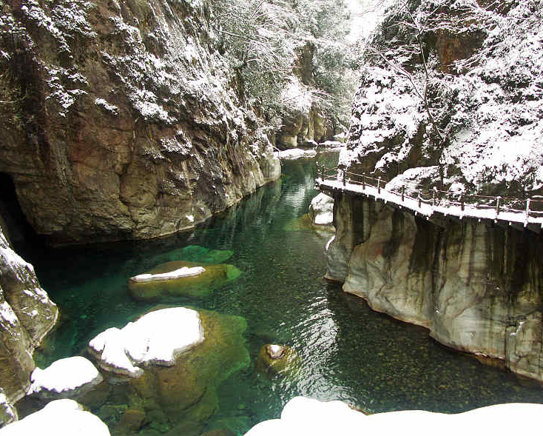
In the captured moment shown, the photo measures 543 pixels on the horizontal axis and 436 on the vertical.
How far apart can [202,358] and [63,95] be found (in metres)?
16.6

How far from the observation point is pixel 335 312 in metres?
16.6

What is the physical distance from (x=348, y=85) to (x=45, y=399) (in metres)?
53.1

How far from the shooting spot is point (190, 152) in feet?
89.4

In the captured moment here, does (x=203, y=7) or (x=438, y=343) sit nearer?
(x=438, y=343)

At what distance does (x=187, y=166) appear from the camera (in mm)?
27451

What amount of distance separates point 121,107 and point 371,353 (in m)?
19.9

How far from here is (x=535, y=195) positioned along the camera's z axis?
11.4 metres

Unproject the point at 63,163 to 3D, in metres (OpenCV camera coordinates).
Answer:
(-12.12, -3.28, 22.84)

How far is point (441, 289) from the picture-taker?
1396cm

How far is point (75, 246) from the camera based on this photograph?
25.2 meters

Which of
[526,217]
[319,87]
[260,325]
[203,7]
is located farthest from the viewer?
[319,87]

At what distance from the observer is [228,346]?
14987 millimetres

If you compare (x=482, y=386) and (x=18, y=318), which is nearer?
(x=482, y=386)

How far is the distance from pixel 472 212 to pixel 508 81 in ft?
18.2

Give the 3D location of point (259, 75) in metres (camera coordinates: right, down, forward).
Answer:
(-1.17, -14.69, 37.02)

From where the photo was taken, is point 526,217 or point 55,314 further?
point 55,314

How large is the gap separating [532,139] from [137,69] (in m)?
22.0

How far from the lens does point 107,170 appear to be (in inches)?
946

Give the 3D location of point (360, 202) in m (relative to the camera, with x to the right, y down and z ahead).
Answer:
(4.38, -0.78, 17.43)

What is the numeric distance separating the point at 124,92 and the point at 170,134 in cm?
390

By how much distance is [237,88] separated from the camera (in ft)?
118

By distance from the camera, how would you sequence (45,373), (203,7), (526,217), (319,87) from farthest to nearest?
(319,87), (203,7), (45,373), (526,217)
